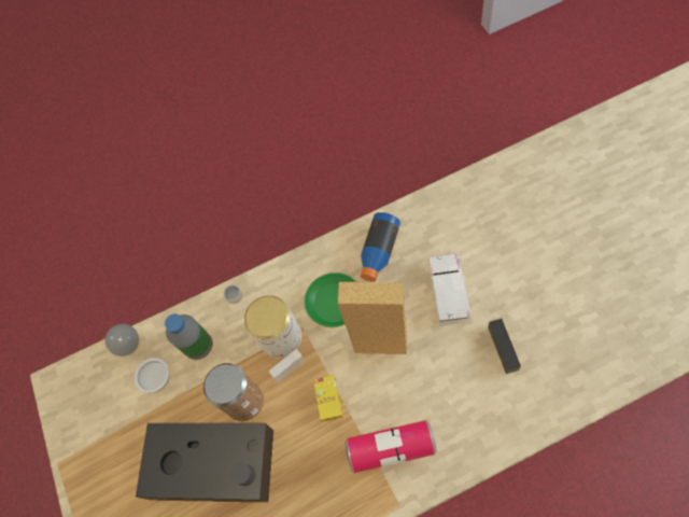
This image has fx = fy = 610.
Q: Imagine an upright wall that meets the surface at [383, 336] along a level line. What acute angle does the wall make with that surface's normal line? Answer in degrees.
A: 90
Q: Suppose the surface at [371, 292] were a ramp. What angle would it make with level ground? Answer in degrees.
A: 0
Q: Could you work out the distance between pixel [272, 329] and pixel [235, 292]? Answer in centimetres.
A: 18.5
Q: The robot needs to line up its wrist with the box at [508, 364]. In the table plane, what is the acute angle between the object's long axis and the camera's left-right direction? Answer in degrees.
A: 75
